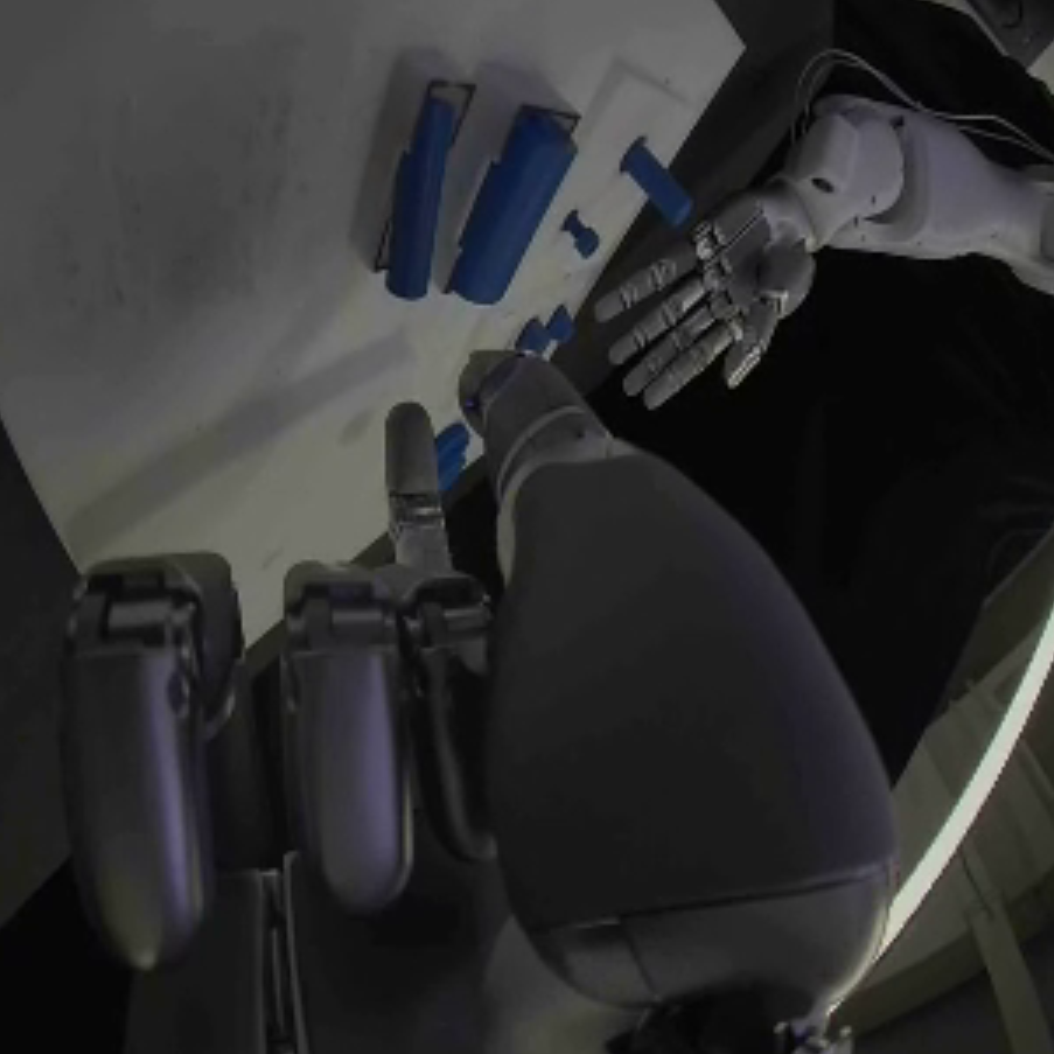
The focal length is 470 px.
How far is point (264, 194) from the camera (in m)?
0.107
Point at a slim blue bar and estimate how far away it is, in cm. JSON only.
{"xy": [516, 194], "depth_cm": 15.6}
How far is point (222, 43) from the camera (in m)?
0.069
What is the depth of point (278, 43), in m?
0.079
